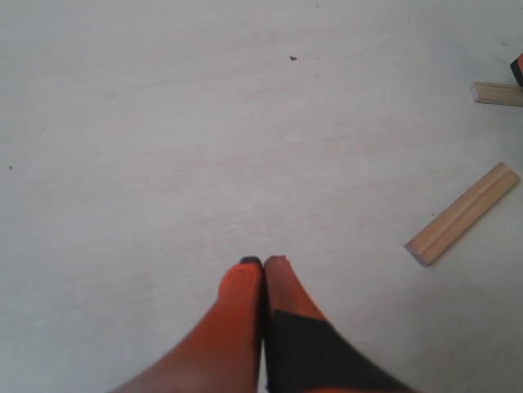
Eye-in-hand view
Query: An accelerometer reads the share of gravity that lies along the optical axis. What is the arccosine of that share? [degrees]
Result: about 28 deg
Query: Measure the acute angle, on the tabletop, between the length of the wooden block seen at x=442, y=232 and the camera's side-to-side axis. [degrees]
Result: about 39 deg
